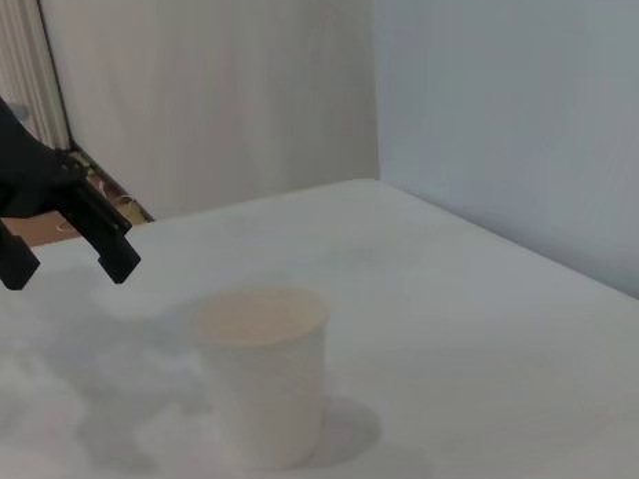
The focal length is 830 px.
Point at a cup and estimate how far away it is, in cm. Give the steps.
Location: (263, 375)
Edge pixels: (252, 467), (260, 286)
Apparent span = √((260 − 252)² + (467 − 286)²) = 181 px
True span ≈ 9.7 cm
Distance from the camera = focal length × true span / apparent span = 830 × 9.7 / 181 = 44.5 cm
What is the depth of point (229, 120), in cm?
159.0
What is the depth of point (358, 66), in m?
1.109
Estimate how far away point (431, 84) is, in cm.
74.5
